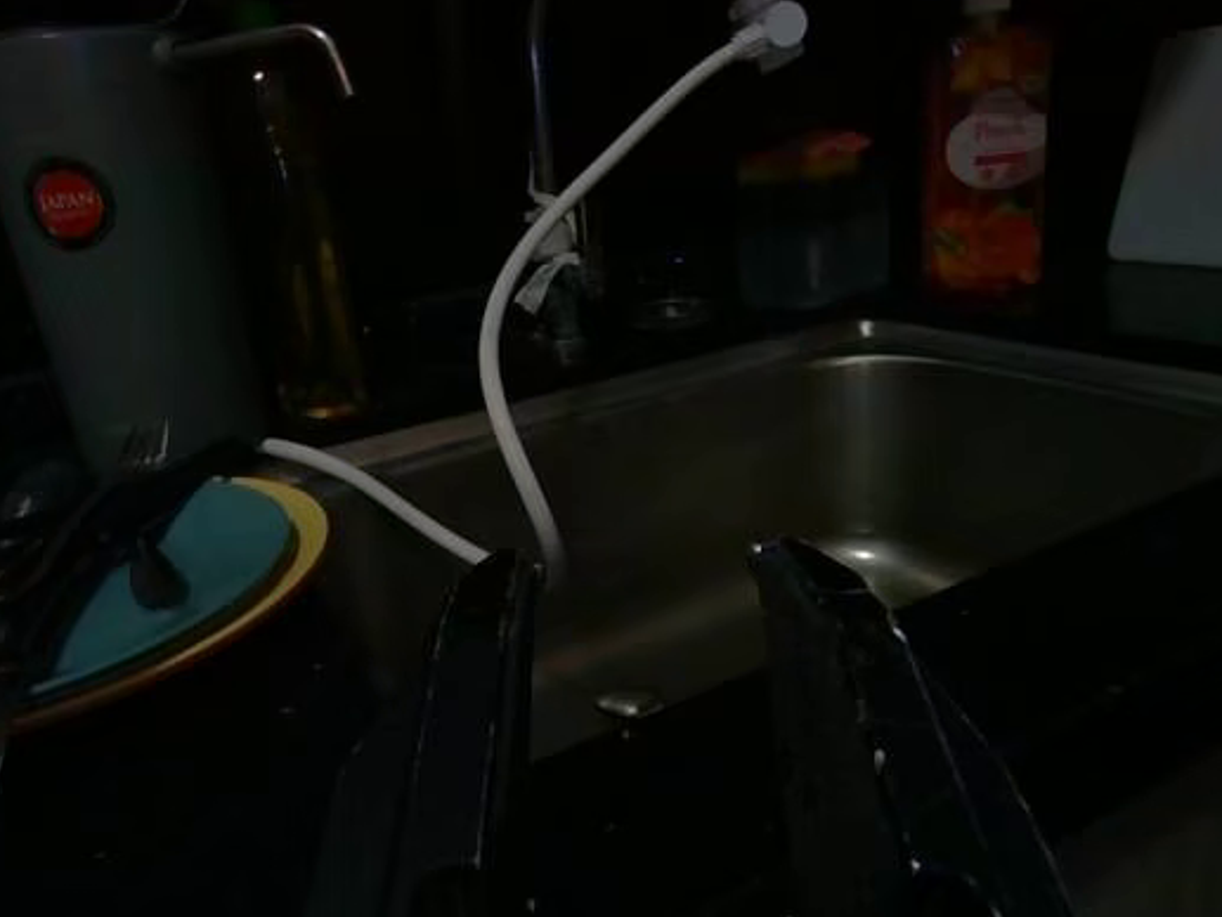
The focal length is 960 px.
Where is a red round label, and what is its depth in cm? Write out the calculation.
Location: (69, 206)
Endpoints: (69, 166), (69, 244)
Size in the image = 244 - 166 = 78 px
True size ~ 4.0 cm
Depth = focal length * true size / size in the image = 960 * 4.0 / 78 = 49.2 cm
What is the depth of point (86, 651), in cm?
31.9
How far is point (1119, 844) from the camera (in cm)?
32.8
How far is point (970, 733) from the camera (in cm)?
7.3
